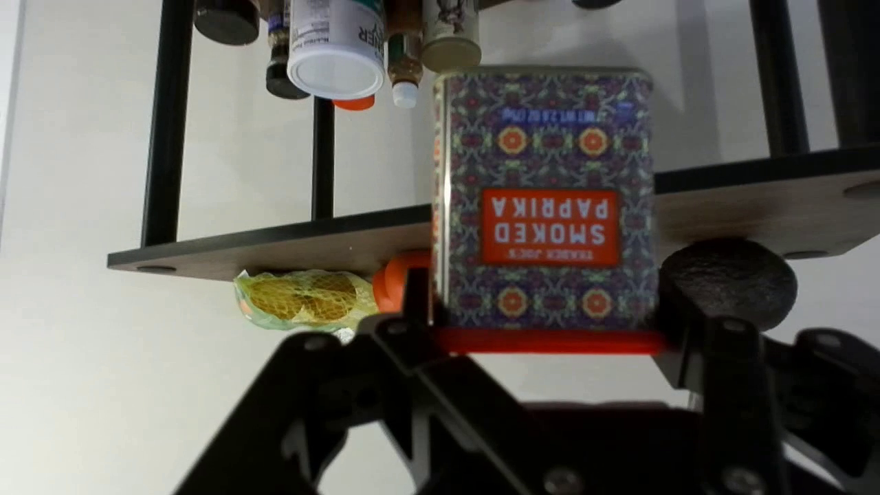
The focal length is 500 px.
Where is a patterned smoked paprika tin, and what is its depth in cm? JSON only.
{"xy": [546, 164], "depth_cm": 13.9}
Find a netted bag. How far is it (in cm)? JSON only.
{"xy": [309, 299], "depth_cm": 49.6}
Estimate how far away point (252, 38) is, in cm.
47.7
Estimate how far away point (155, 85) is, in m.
0.490
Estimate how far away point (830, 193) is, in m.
0.244
